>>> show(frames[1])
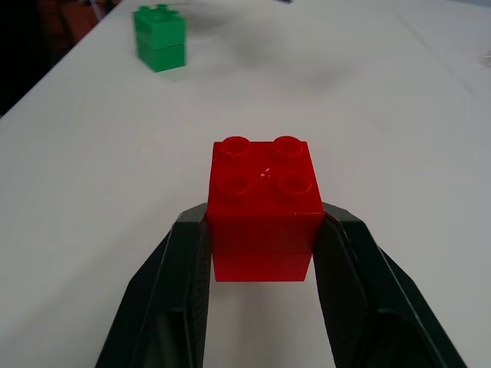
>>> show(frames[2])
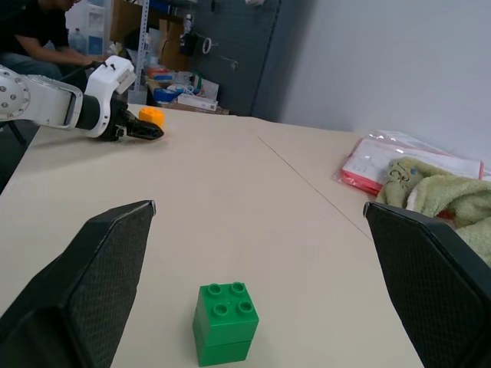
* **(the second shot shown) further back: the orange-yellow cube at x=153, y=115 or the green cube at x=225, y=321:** The orange-yellow cube
